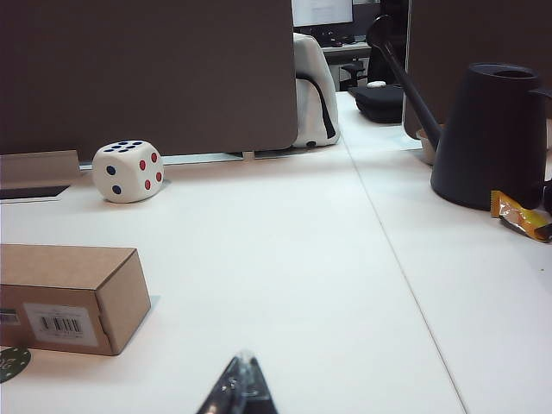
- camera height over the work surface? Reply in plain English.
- It's 0.244 meters up.
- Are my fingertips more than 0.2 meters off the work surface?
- nope
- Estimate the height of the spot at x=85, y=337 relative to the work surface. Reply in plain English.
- It's 0.019 meters up.
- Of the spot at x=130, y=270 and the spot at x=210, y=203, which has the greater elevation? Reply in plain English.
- It's the spot at x=130, y=270.
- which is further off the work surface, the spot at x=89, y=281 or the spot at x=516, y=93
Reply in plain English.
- It's the spot at x=516, y=93.
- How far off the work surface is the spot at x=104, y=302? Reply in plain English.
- It's 0.053 meters up.
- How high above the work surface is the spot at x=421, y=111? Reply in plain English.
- It's 0.098 meters up.
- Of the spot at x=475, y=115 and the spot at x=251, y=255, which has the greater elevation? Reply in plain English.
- It's the spot at x=475, y=115.
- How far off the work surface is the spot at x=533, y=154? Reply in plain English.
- Its height is 0.074 meters.
